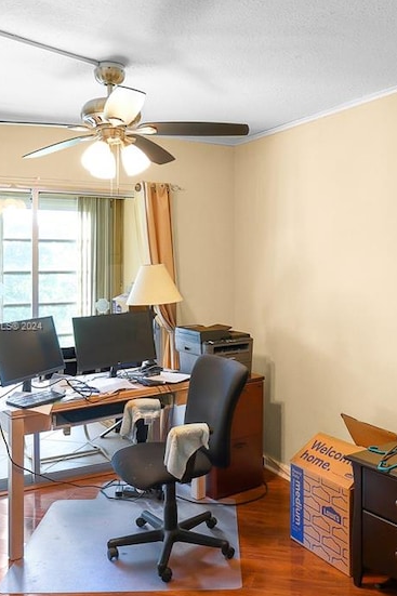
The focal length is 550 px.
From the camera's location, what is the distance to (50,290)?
13.7ft

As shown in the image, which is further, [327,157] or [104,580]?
[327,157]

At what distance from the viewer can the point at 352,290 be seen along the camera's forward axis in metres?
3.44

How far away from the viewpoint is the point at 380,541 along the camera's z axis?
2.50 m

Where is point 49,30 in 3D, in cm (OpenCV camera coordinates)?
(-62, -113, 247)

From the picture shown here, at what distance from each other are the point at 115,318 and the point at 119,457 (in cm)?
106

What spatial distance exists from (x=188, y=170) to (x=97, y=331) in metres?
1.58

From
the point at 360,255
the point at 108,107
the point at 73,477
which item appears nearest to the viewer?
the point at 108,107

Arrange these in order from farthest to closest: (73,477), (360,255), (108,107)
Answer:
(73,477), (360,255), (108,107)

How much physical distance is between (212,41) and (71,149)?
6.20 feet

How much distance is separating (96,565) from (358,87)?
3.00m

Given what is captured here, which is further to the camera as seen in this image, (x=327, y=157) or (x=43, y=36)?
(x=327, y=157)

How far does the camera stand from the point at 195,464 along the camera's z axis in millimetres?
2864

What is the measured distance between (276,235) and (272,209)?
21cm

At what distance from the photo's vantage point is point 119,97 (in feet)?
7.78

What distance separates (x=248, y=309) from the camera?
4.53 m

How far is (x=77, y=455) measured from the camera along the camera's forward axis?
425 cm

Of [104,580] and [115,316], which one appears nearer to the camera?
[104,580]

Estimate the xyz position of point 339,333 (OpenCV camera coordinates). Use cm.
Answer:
(93, 24, 356)

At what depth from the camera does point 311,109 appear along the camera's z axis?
11.9 feet

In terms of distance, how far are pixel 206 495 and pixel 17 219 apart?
2349 millimetres

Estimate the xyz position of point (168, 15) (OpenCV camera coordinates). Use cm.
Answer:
(-11, -112, 229)

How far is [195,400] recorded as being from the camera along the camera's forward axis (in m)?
3.26
